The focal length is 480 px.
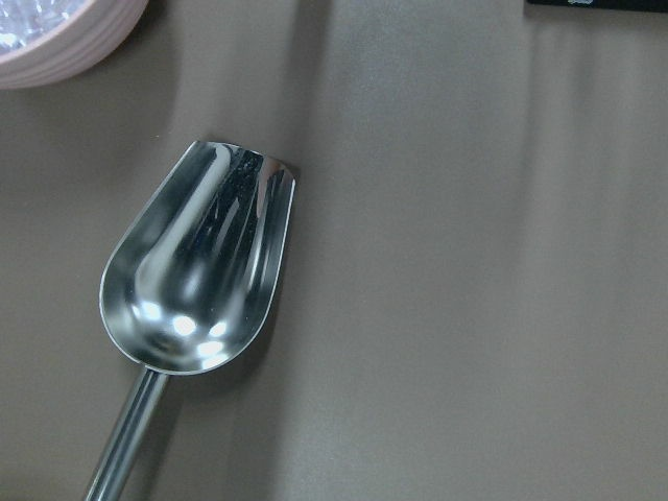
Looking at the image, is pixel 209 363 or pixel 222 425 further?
pixel 222 425

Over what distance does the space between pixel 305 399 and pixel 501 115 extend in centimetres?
22.7

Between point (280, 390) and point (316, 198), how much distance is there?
12.8 cm

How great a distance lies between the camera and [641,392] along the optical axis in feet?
1.02

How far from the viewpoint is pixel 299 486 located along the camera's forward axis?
0.31m

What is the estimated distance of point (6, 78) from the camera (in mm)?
250

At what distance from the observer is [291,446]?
12.26 inches

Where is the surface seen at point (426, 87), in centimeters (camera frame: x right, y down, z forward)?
(6.1, -10.8, 32.2)

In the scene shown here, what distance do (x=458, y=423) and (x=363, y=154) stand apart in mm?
185

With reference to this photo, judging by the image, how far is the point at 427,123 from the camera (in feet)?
1.05

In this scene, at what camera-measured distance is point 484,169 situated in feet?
1.05

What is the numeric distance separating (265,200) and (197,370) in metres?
0.11

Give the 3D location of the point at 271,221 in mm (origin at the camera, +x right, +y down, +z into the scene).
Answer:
(-40, -17, 307)

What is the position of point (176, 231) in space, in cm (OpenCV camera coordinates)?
(-9.7, -1.1, 29.4)

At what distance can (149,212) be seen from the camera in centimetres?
29.3

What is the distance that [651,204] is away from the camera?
317mm

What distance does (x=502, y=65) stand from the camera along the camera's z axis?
12.67 inches

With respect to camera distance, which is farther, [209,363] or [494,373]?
[494,373]

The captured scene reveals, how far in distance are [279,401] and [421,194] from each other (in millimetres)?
164

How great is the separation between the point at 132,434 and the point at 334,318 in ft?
0.44
